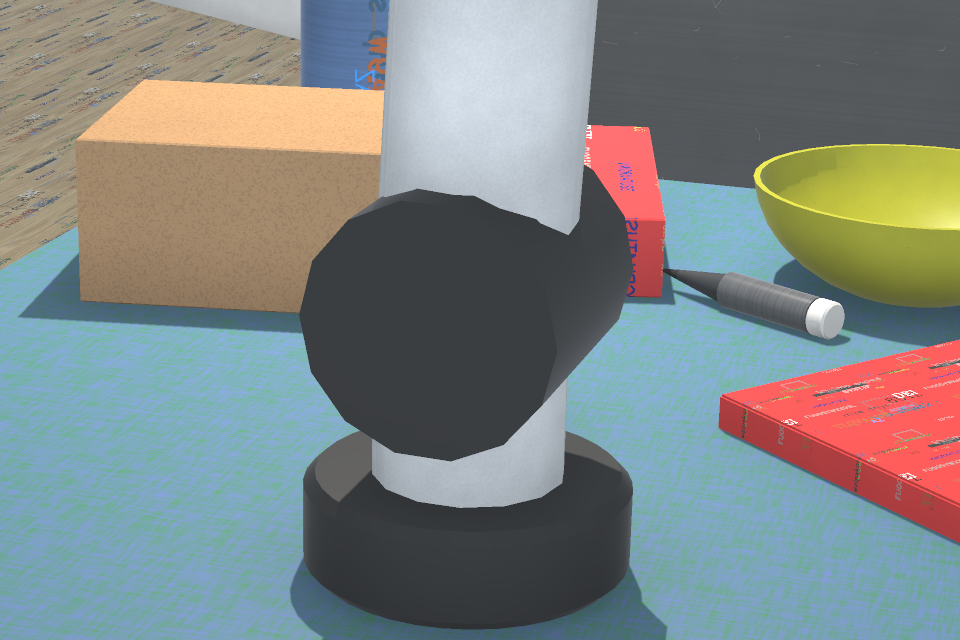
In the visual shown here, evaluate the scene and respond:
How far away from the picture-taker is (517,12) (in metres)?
0.714

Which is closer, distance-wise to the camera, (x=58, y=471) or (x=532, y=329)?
(x=532, y=329)

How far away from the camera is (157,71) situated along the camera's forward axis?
467.7cm

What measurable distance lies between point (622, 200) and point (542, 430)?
1.213ft

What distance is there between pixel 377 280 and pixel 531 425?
0.247 feet

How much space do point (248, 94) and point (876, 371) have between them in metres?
0.359

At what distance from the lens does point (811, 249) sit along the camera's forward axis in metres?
1.081

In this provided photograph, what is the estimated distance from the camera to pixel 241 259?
1063 mm

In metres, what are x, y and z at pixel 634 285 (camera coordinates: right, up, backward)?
(0.074, 0.017, -1.103)

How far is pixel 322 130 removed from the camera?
1.080 meters

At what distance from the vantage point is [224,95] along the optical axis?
1.144m

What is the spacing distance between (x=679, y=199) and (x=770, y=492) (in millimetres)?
421

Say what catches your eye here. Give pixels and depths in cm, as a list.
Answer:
- marker [767,301]: 106.5 cm

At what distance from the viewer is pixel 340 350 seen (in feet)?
2.452

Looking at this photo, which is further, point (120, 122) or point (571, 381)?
point (120, 122)

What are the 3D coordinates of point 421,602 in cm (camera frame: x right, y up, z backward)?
(-1.9, -9.2, -75.4)

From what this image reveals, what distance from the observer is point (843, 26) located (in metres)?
1.463

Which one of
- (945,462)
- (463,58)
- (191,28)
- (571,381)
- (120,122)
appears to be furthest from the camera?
(191,28)
